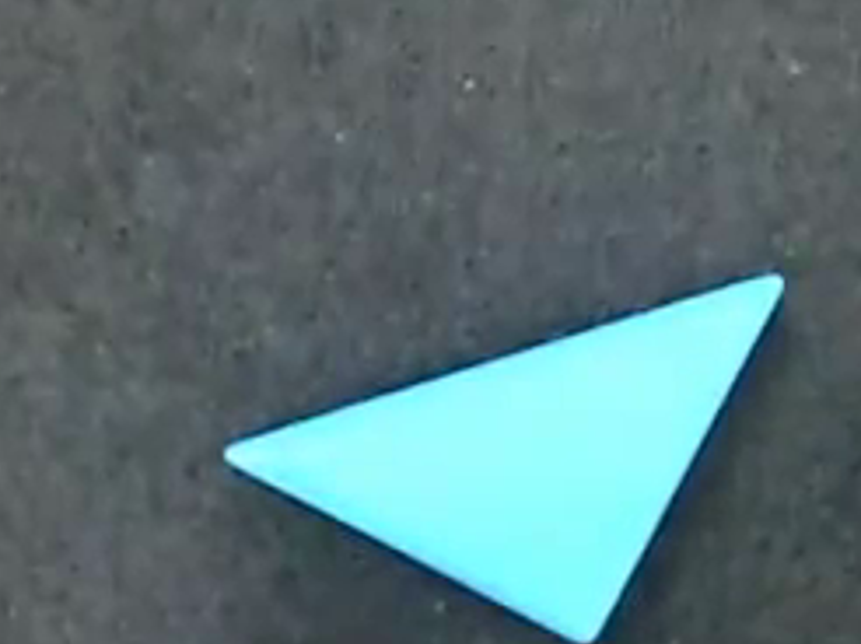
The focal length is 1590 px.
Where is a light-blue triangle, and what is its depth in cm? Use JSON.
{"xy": [537, 456], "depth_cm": 13.4}
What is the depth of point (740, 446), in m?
0.138
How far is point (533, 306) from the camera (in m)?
0.137
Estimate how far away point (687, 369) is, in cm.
13.3
